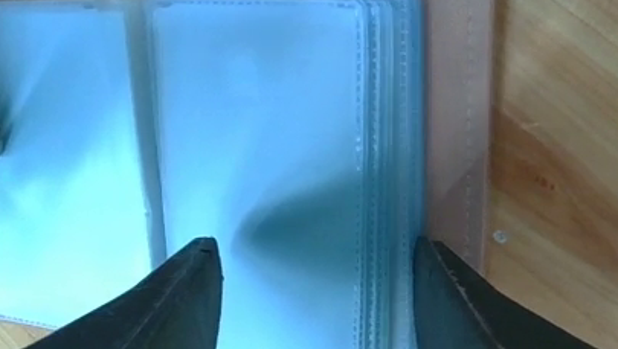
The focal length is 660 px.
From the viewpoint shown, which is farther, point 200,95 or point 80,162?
point 80,162

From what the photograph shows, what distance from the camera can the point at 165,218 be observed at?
17.4cm

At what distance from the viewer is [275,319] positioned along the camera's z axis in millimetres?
164

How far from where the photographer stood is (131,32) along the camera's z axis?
0.164m

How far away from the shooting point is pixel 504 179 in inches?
5.63

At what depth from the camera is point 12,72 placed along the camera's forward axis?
185mm

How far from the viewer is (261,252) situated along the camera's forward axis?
16.2cm

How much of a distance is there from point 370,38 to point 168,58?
0.173 ft

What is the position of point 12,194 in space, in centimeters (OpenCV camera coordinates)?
(-8.9, 0.6, 19.8)

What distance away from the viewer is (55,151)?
0.608 ft

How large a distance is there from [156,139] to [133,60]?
0.021 metres

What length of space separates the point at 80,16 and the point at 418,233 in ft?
0.336

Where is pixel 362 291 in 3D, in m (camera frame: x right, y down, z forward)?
(0.012, 0.027, 0.151)

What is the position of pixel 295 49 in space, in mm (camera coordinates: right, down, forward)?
(-3, -27, 144)

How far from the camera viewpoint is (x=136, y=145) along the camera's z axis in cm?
17.2

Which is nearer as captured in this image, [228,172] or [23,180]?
[228,172]

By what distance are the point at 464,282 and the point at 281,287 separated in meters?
0.061

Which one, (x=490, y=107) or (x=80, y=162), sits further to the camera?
(x=80, y=162)

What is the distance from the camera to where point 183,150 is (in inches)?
6.51

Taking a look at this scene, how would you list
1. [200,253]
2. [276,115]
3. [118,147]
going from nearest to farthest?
[200,253] < [276,115] < [118,147]

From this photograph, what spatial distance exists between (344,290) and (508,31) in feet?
0.223

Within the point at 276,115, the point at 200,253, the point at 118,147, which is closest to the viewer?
the point at 200,253
